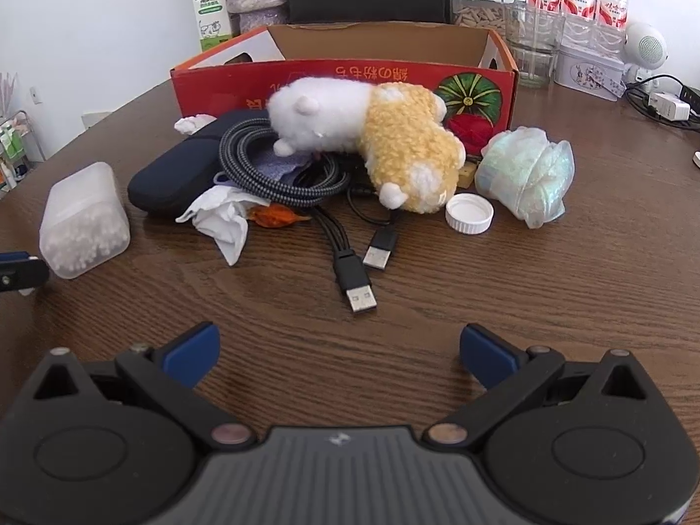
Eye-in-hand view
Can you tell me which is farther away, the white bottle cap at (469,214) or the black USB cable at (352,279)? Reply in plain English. Seen from the camera, of the white bottle cap at (469,214) and the black USB cable at (352,279) the further one is the white bottle cap.
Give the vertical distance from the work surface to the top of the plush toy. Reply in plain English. The top of the plush toy is 7.0 centimetres above the work surface.
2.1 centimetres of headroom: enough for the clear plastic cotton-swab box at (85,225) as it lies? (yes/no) No
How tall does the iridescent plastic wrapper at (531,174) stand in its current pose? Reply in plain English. In this pose, the height of the iridescent plastic wrapper at (531,174) is 5.5 centimetres.
